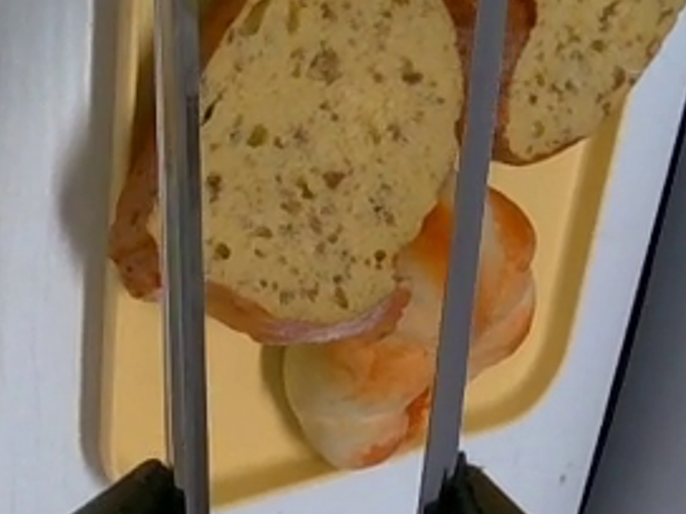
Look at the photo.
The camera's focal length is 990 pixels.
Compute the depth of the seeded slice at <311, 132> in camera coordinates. 26.9 cm
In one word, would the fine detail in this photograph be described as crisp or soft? Soft
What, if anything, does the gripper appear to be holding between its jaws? The jaws are spread apart and do not appear to be holding anything.
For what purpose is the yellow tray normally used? It is normally used for holding, carrying or serving items such as food.
